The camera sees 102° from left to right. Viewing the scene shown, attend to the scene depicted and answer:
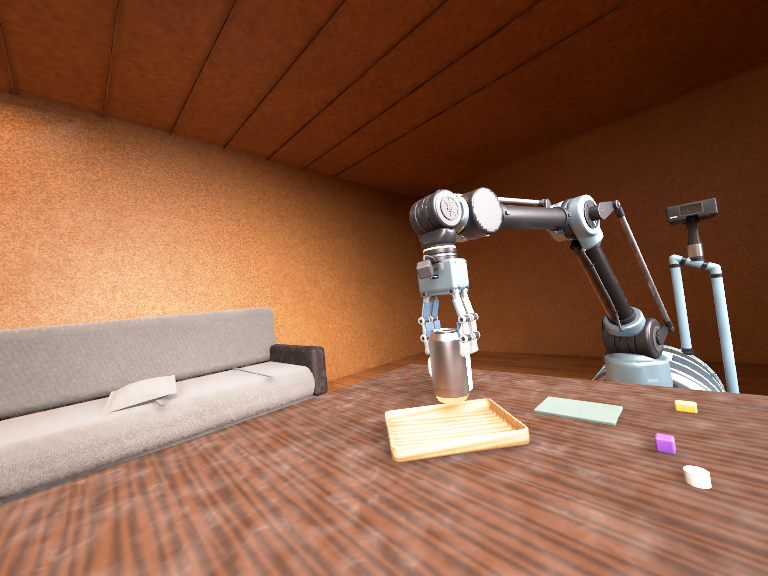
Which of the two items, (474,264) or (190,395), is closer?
(190,395)

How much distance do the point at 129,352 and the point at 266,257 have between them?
165.5 centimetres

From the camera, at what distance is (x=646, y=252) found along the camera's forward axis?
12.229ft

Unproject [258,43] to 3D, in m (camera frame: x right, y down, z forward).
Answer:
(-0.917, -1.786, 2.258)

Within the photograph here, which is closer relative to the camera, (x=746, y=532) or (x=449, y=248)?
(x=746, y=532)

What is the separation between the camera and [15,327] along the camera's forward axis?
2.350 m

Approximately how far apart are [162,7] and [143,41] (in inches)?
14.30

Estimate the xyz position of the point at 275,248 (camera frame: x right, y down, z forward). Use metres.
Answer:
(-1.373, -0.500, 3.911)

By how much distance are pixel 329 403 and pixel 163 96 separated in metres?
3.256

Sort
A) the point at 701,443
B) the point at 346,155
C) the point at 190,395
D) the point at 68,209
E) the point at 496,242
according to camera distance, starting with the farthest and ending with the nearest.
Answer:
the point at 496,242, the point at 346,155, the point at 68,209, the point at 190,395, the point at 701,443

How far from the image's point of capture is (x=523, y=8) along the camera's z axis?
2.195 metres

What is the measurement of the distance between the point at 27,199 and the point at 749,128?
21.778 ft

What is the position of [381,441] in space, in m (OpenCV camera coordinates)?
(-0.004, 0.273, 0.549)

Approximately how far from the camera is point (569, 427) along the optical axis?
529 millimetres

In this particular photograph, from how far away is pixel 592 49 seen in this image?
2654 mm

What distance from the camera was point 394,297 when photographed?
5387mm

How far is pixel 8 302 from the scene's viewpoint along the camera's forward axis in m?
2.338

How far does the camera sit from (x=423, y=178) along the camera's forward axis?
5159 millimetres

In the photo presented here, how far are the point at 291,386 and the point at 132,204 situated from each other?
90.23 inches

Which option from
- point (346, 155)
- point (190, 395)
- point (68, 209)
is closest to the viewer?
point (190, 395)

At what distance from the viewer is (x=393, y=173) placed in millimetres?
4829

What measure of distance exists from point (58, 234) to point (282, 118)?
7.179 ft

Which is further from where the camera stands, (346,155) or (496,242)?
(496,242)
